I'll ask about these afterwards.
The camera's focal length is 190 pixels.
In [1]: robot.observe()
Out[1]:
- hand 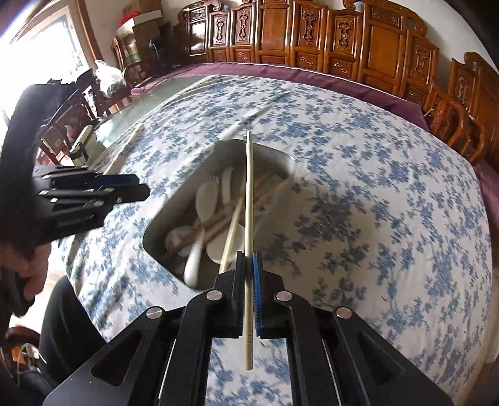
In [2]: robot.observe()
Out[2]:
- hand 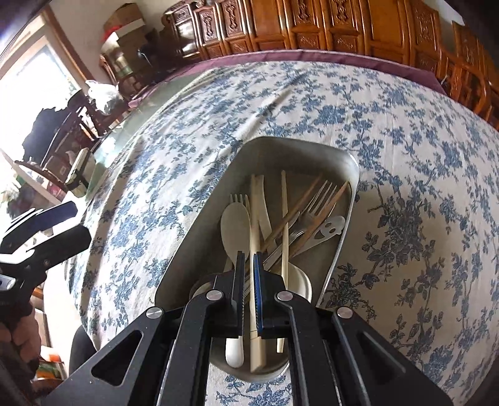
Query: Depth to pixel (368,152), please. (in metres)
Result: 0.21 m.
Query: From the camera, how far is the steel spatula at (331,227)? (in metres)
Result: 0.17 m.
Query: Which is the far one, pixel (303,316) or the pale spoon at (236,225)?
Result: The pale spoon at (236,225).
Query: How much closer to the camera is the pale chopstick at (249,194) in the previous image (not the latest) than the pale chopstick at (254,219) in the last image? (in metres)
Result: 0.04 m.
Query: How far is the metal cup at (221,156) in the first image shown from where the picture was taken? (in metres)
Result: 0.29 m.
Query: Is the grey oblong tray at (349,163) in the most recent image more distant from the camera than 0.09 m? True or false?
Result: True.
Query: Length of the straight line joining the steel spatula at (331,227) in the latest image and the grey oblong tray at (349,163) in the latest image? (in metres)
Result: 0.06 m.
